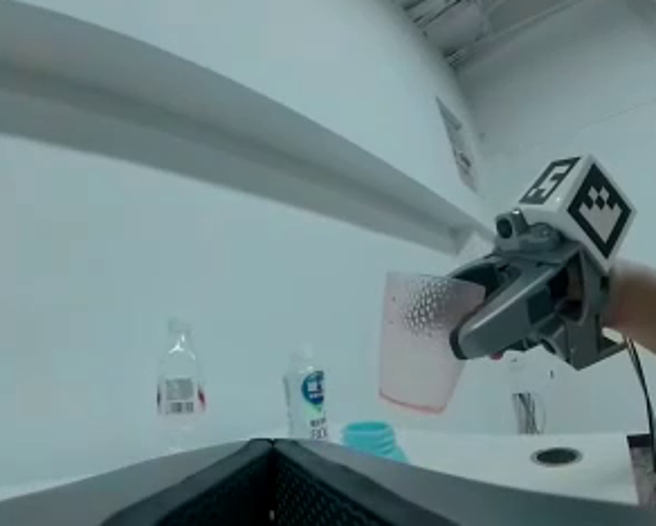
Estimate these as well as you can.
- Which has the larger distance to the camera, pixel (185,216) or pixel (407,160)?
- pixel (407,160)
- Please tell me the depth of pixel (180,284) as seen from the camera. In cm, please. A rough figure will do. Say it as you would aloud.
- sixty-three centimetres
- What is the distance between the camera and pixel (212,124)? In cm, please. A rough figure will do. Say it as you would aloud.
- seventy-seven centimetres
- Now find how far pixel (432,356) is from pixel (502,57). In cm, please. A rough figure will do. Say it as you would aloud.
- three hundred nineteen centimetres
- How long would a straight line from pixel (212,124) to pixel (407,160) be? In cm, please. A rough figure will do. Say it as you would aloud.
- seventy-six centimetres
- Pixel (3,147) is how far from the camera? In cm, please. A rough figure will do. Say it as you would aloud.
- forty-one centimetres
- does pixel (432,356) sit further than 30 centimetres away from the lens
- no
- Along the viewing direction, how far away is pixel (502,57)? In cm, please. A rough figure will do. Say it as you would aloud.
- two hundred fifty centimetres
